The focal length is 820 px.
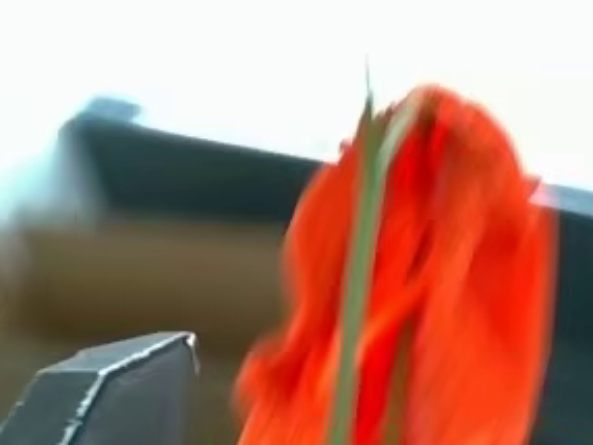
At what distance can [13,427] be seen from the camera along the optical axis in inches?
2.79

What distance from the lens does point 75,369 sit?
80 mm

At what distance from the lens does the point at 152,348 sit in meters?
0.09

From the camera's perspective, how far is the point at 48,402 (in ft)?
0.24

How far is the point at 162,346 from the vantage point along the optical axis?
0.309 feet

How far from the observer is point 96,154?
104.3 cm

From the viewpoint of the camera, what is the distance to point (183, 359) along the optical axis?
0.328 ft

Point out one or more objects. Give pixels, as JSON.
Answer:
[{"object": "wire hanger", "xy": [343, 425]}]
